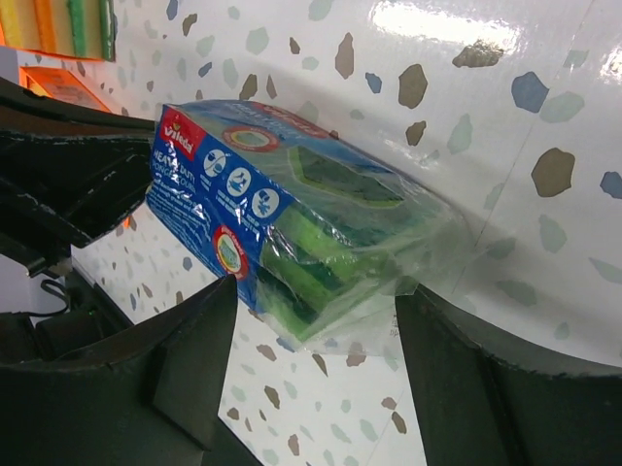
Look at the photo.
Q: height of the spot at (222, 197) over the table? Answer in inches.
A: 3.1 inches
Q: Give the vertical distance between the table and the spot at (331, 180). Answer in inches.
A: 2.1 inches
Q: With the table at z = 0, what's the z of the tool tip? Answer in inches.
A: 2.6 inches
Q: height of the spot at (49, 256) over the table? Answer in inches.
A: 4.6 inches
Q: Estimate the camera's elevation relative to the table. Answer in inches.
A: 6.8 inches
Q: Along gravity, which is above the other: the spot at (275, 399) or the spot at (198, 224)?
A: the spot at (198, 224)
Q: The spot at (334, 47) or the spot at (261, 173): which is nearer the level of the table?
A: the spot at (334, 47)
